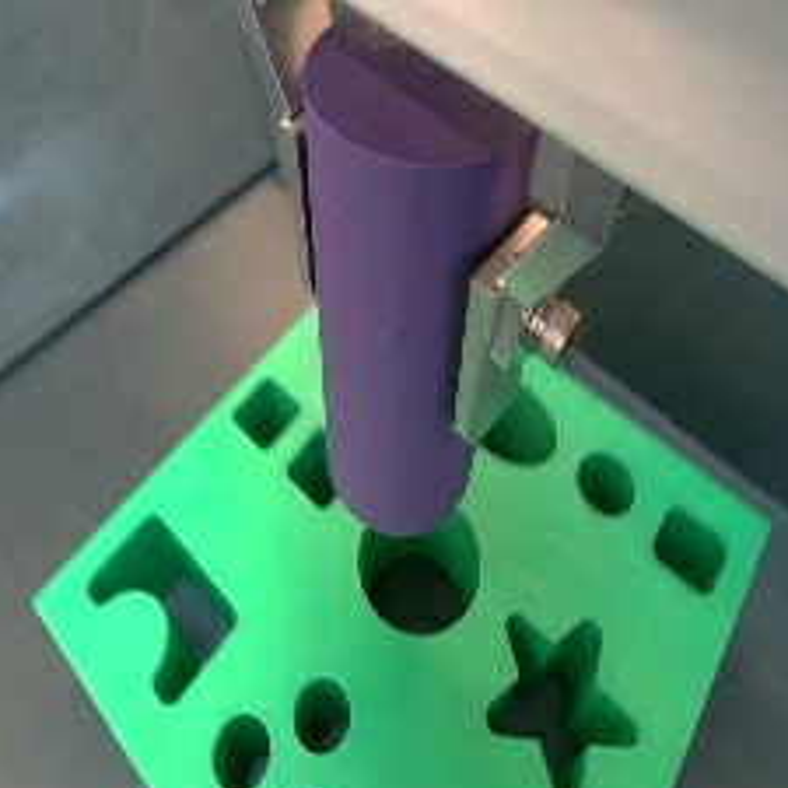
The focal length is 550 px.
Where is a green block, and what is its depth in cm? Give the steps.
Pixel: (576, 614)
Edges: (106, 523), (688, 745)
Size in pixels = √((688 − 106)² + (745 − 523)²) = 623 px
Real size ≈ 24.9 cm
Distance from the camera = focal length × real size / size in pixels = 550 × 24.9 / 623 = 22.0 cm
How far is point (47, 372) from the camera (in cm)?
35.6
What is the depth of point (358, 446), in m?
0.155
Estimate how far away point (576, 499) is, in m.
0.247
